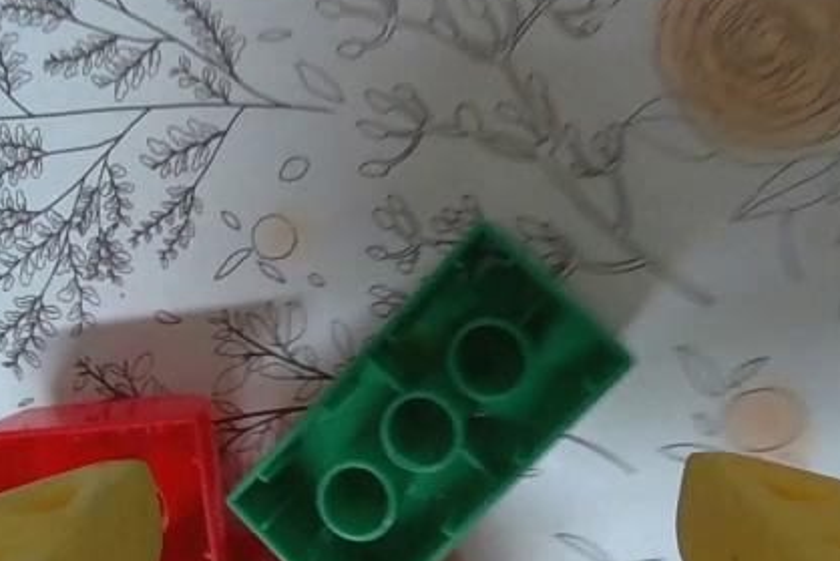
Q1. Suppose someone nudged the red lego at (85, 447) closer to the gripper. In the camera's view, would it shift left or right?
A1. right

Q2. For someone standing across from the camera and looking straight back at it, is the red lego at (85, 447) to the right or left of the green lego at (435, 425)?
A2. right

